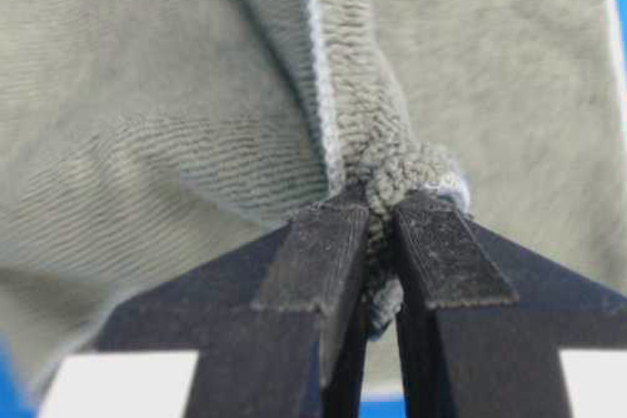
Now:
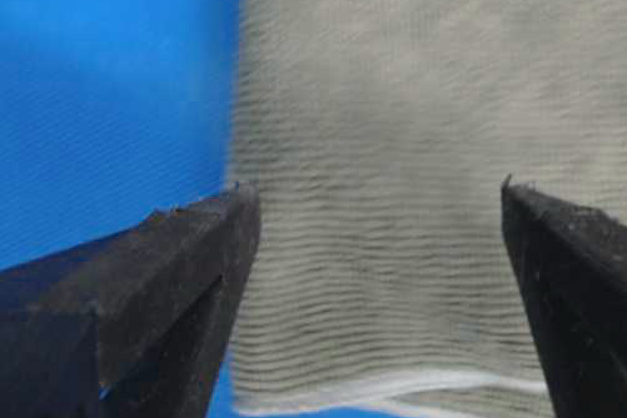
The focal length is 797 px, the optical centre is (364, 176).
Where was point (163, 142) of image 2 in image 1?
out of view
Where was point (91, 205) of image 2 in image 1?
out of view
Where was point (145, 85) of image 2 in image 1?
out of view
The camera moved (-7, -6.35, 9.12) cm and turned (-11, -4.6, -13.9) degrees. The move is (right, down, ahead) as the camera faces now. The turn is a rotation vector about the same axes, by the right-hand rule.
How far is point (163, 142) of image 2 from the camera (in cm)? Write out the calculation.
Match in image 1: out of view, so can't triangulate
Estimated depth ~ 20.2 cm
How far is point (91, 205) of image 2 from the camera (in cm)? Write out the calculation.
Match in image 1: out of view, so can't triangulate
Estimated depth ~ 20.4 cm
